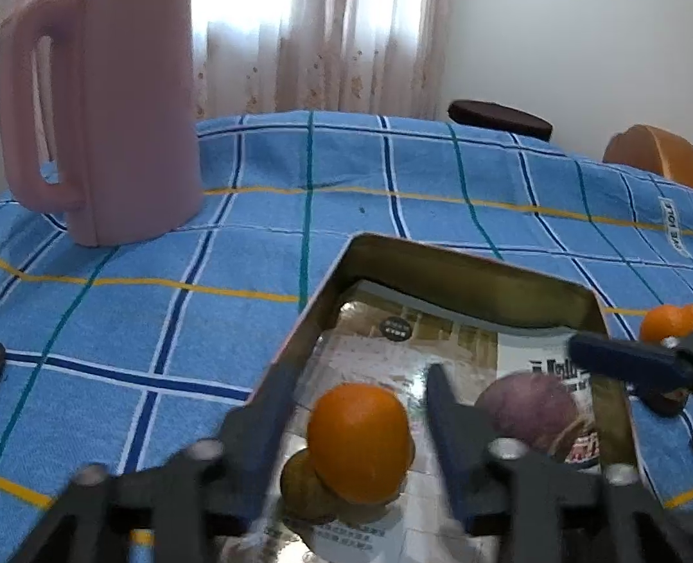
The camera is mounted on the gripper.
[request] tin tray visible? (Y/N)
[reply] Y
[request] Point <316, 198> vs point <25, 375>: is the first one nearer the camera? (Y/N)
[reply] N
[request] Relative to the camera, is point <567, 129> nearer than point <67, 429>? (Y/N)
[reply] N
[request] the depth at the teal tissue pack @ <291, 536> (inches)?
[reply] can't see any teal tissue pack
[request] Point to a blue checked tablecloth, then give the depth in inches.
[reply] <141, 286>, 9.3 inches
